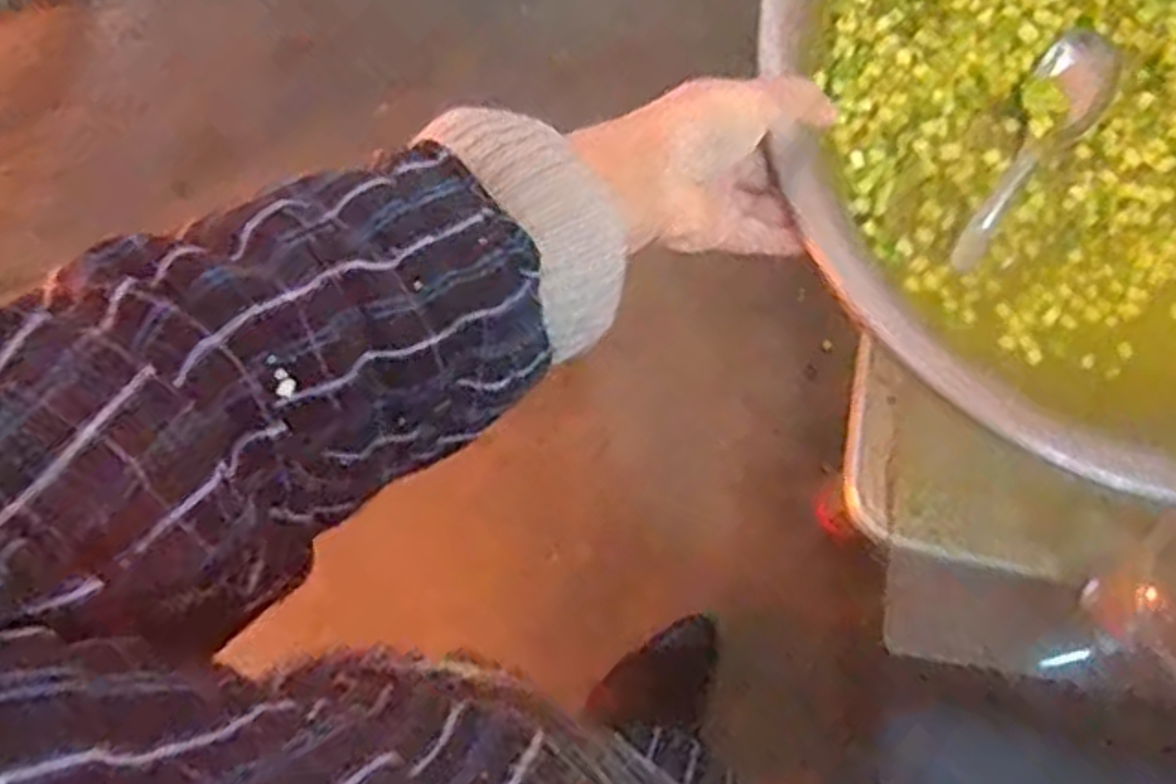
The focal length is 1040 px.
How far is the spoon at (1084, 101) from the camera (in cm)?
59.1
